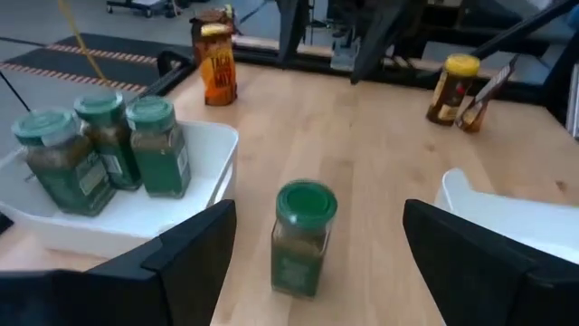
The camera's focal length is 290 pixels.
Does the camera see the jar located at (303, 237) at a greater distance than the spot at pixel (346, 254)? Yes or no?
no
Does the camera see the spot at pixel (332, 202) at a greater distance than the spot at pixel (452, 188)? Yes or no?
no
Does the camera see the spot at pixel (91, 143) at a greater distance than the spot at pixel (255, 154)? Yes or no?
no
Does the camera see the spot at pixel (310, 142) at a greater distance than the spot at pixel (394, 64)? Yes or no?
no
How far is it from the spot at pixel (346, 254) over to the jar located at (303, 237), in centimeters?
11.4
